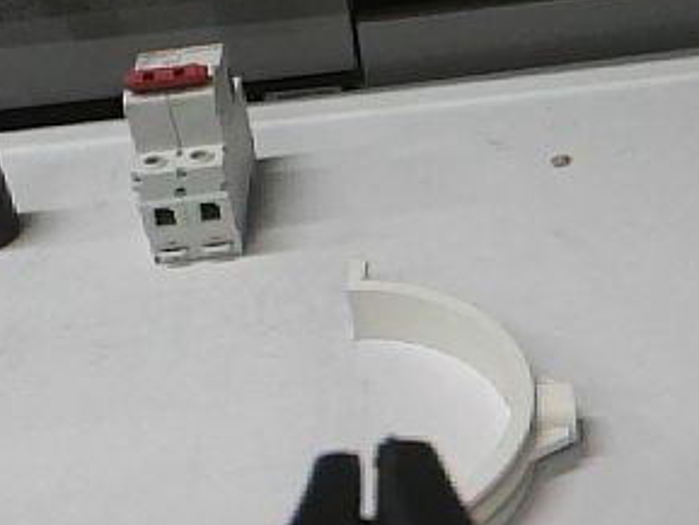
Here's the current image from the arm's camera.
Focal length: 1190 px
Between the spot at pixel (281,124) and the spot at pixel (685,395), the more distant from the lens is the spot at pixel (281,124).
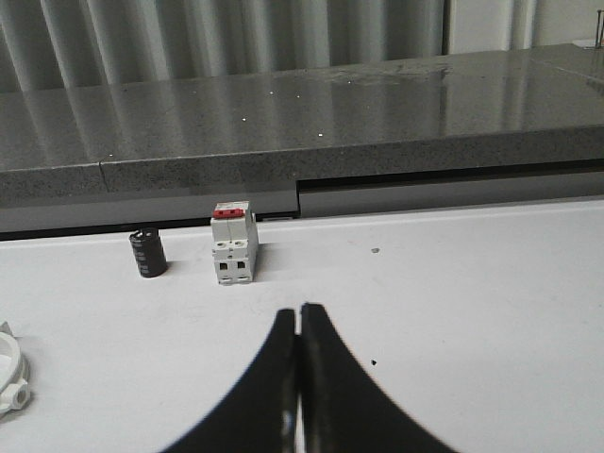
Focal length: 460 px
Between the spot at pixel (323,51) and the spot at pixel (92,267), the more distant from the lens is the spot at pixel (323,51).
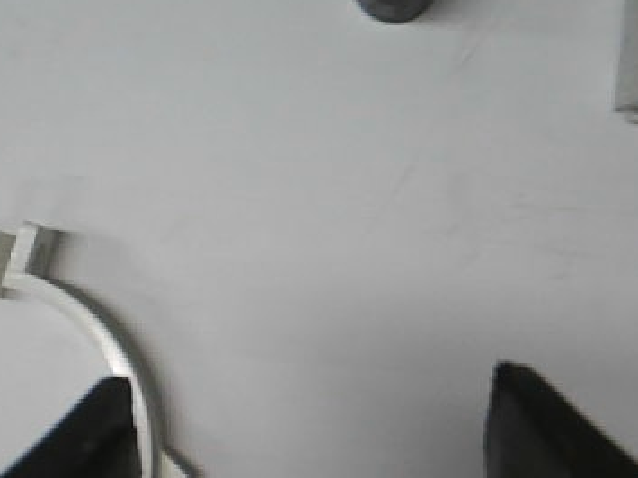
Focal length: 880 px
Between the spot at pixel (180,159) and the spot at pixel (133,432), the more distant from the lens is the spot at pixel (180,159).
